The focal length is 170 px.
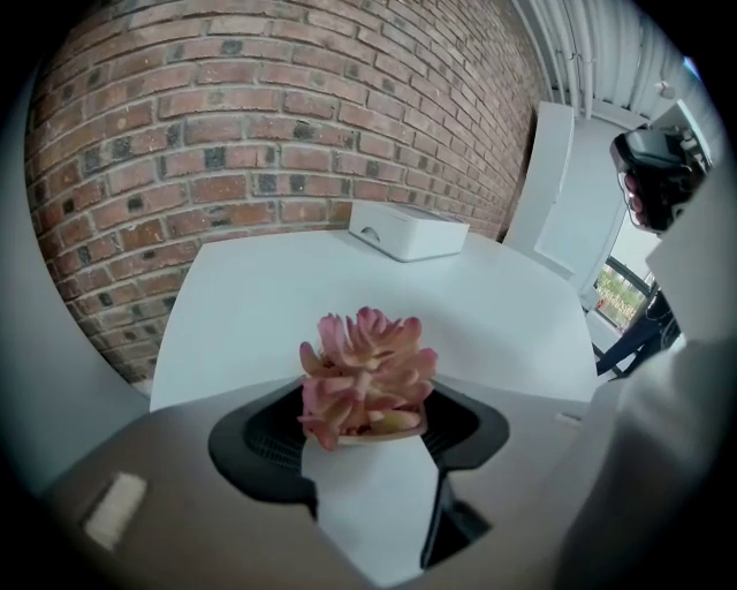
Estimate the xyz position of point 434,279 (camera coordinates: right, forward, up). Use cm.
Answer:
(12.1, 29.3, 2.3)

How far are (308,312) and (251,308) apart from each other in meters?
0.065

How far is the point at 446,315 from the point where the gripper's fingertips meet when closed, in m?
0.147

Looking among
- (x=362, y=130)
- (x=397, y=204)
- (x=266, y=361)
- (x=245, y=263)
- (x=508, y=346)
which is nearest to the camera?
(x=266, y=361)

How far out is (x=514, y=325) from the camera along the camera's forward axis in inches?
8.63

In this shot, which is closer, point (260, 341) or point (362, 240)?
point (260, 341)

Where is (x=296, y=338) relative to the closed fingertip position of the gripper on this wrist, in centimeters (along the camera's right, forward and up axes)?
(-7.2, 4.3, 1.1)

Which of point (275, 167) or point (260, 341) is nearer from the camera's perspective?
point (260, 341)

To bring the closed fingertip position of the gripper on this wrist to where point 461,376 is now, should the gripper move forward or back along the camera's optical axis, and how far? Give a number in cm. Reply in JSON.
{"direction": "forward", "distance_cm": 3.4}

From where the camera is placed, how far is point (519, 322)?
0.747ft

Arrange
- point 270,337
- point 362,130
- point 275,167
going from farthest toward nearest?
1. point 362,130
2. point 275,167
3. point 270,337

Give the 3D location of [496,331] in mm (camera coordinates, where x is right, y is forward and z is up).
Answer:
(180, 203, -53)

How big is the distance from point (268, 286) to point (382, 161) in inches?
17.17

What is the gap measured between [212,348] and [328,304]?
0.417 feet

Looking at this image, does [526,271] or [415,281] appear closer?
[415,281]

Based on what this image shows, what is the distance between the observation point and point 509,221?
125.4 cm

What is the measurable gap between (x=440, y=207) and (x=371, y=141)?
0.406 meters

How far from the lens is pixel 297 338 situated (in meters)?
0.154

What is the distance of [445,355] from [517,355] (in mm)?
111

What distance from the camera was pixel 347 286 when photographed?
0.774ft

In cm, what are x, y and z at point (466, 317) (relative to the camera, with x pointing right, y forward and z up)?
(13.9, 21.8, -3.4)

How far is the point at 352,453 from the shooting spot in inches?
3.42

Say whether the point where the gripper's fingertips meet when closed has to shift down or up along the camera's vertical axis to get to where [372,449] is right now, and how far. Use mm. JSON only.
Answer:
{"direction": "down", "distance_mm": 53}

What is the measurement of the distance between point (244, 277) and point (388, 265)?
0.758 ft

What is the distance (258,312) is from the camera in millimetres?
169

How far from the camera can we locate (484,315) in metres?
0.229

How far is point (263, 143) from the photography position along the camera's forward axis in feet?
0.811
